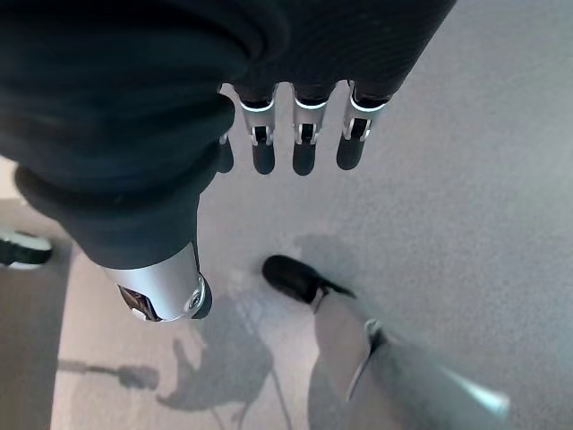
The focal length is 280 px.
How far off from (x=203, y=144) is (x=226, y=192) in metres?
0.536

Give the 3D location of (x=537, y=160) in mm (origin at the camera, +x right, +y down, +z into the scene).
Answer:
(523, -132, 554)

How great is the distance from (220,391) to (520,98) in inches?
33.14

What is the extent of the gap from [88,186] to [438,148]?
25.84 inches

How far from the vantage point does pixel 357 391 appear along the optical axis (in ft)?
0.766

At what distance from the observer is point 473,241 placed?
1.788ft

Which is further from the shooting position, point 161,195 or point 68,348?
point 68,348

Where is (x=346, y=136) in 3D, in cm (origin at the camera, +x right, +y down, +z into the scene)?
(4.4, -5.4, 16.8)

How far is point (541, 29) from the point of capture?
0.595m

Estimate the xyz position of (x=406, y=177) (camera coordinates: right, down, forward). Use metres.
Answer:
(0.275, -0.102, 0.579)

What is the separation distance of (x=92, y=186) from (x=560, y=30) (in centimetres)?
94.0

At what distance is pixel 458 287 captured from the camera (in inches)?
21.06

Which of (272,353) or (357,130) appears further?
(272,353)

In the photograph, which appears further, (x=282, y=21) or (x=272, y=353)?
(x=272, y=353)

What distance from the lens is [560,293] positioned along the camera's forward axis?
51.2cm

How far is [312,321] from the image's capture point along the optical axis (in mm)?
536

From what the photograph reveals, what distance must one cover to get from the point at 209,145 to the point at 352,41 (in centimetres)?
5.2

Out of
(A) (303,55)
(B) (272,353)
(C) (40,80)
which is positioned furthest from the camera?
(B) (272,353)

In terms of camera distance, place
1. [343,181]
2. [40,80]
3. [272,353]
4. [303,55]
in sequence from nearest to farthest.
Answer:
[40,80], [303,55], [272,353], [343,181]

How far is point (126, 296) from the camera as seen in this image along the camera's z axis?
0.147 m

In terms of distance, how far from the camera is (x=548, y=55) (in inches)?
22.99

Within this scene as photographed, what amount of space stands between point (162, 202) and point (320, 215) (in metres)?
0.514

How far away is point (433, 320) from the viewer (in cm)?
53.0
